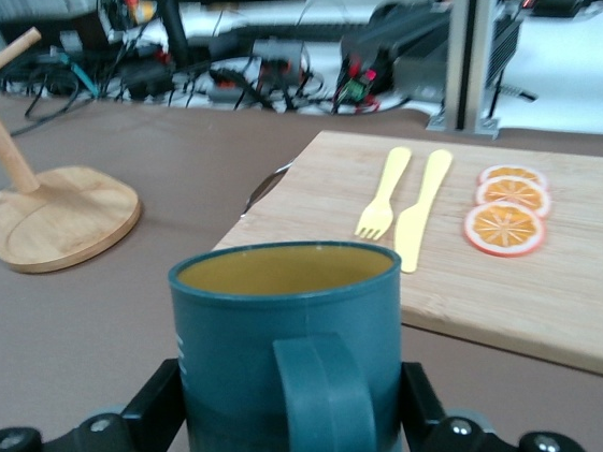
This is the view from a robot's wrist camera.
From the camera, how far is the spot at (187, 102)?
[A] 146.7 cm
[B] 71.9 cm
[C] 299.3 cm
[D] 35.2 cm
B
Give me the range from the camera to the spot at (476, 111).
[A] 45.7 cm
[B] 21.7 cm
A
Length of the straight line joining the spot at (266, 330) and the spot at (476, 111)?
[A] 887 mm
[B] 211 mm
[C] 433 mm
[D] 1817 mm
C
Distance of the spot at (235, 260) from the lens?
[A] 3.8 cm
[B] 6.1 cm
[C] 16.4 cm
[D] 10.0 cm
C
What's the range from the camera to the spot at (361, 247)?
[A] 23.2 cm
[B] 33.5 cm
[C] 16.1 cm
C
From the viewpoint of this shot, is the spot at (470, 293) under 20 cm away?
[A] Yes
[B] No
B
